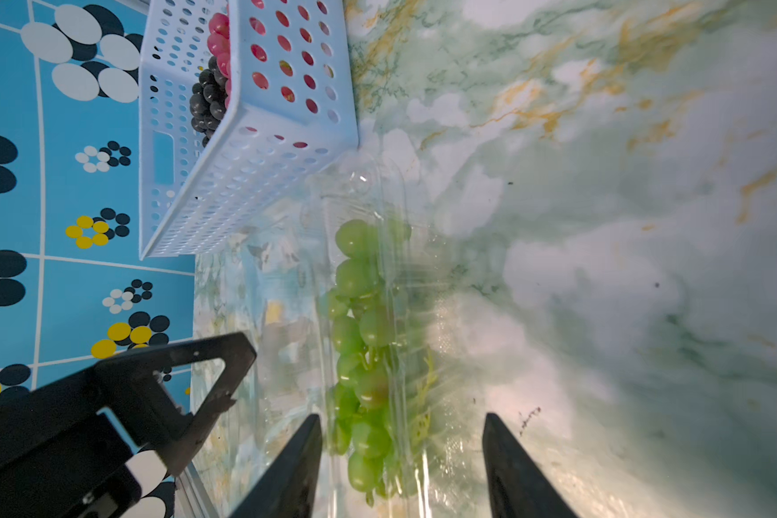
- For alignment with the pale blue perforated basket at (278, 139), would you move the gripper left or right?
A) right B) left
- B
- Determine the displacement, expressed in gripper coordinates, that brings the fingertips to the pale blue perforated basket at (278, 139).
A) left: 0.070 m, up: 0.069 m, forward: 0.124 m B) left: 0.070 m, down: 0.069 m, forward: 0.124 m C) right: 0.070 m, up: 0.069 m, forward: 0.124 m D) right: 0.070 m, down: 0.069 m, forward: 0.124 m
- A
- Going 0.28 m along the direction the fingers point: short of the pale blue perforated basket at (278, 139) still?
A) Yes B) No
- B
